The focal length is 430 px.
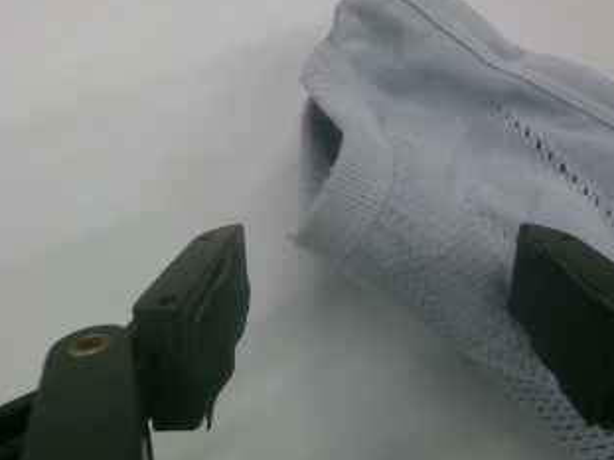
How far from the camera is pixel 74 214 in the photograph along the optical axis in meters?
0.160

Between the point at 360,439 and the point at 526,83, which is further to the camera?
the point at 526,83

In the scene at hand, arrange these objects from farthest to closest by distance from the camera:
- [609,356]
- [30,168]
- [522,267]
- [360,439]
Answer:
1. [30,168]
2. [360,439]
3. [522,267]
4. [609,356]

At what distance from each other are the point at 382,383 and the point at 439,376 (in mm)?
22

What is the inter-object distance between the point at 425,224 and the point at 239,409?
8.7cm

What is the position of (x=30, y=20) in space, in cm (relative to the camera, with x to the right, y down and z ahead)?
(-11.8, -9.0, 19.1)

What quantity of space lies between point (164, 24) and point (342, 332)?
0.524 feet

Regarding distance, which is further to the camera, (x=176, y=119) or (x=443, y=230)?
(x=176, y=119)

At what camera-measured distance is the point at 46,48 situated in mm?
187

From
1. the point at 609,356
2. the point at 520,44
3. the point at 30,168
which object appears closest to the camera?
the point at 609,356

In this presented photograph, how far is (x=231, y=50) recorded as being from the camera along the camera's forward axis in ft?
0.658

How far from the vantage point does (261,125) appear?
186mm

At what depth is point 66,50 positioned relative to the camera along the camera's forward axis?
18.8cm

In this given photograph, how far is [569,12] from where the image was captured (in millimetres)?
252

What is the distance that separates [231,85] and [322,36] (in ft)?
0.185

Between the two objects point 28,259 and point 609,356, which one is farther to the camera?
point 28,259

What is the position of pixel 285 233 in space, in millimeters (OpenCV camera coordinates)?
(-8, 2, 168)

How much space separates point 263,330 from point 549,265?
3.87 inches

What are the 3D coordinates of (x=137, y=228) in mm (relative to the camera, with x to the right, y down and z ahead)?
(-62, -1, 161)

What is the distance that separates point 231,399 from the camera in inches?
5.59

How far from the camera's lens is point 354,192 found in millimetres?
97

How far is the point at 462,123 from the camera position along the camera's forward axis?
168 millimetres

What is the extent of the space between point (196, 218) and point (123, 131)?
0.048 m
